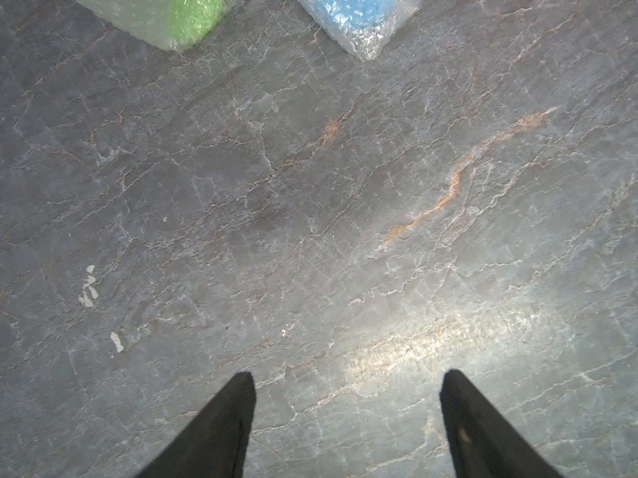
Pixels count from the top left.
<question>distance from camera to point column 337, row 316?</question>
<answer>around 239 mm</answer>
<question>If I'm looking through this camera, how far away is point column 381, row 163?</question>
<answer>around 226 mm</answer>
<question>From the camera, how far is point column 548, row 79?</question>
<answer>around 202 mm</answer>
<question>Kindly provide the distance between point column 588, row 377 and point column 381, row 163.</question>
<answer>around 245 mm</answer>
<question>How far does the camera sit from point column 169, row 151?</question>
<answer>around 254 mm</answer>
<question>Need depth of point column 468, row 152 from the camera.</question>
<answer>around 215 mm</answer>
